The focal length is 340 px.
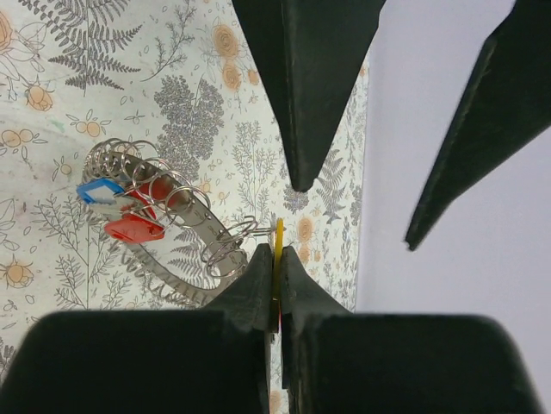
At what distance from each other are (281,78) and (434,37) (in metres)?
0.667

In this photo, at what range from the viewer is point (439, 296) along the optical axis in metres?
0.600

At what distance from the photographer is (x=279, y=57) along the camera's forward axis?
102 mm

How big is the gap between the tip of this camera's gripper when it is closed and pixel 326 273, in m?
0.457

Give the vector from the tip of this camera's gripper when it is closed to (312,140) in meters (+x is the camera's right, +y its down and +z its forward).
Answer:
(0.014, -0.046, -0.020)

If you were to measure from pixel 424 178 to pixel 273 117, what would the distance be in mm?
328

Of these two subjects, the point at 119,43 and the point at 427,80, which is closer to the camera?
the point at 119,43

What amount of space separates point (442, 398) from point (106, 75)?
13.88 inches

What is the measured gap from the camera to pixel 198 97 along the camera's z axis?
0.380 metres

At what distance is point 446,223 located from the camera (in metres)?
0.600

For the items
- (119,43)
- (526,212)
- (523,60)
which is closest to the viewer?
(523,60)

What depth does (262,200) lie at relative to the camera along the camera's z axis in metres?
0.462

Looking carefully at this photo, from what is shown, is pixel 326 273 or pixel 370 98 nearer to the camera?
pixel 326 273

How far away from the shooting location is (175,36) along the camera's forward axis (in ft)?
1.164

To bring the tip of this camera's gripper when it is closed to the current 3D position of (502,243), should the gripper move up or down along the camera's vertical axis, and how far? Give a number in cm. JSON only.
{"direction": "down", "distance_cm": 3.5}

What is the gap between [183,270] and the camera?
0.371 metres

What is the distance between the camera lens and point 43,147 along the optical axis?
269mm

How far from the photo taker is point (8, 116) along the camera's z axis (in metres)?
0.251

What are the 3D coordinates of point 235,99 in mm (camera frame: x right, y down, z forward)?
(-54, -139, 421)

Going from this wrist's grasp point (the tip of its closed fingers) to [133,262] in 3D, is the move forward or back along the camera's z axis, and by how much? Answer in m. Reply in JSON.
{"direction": "forward", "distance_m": 0.179}

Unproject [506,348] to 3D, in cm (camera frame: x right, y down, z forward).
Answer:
(2.2, 1.3, 3.2)

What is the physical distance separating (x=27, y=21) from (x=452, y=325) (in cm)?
34.8

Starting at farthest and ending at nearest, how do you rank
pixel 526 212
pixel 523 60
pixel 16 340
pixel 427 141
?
1. pixel 427 141
2. pixel 526 212
3. pixel 16 340
4. pixel 523 60

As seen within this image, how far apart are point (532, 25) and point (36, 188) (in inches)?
12.44

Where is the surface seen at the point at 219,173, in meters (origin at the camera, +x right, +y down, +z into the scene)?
(-0.070, -0.045, 0.405)

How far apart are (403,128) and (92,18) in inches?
21.69

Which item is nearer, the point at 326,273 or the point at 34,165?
the point at 34,165
